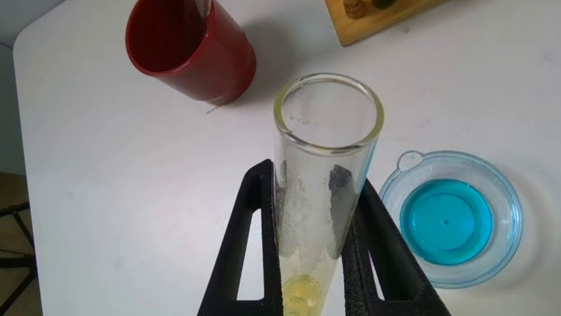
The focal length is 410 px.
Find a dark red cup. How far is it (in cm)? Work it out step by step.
Pixel: (208, 72)
Endpoints: (135, 6), (249, 84)
Size in pixels = √((249 - 135)² + (84 - 6)²) = 138 px
Real size ≈ 11.3 cm
Depth = focal length · real size / size in pixels = 410 · 11.3 / 138 = 33.6 cm
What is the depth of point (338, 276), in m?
0.323
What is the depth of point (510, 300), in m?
0.275
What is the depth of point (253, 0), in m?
0.394
